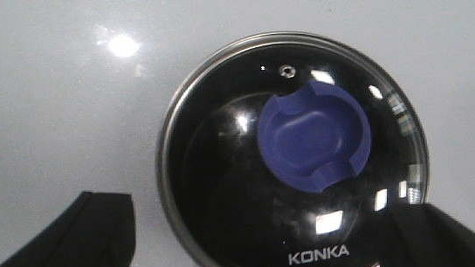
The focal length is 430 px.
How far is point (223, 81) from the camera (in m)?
0.276
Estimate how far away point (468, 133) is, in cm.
39.0
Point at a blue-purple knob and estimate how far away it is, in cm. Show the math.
Pixel: (314, 133)
Endpoints: (263, 157), (366, 115)
Size in the image = √((366 − 263)² + (157 − 115)²) = 111 px
Actual size ≈ 6.1 cm
Distance = focal length × actual size ÷ size in the image = 430 × 6.1 ÷ 111 = 23.6 cm
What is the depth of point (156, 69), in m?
0.369
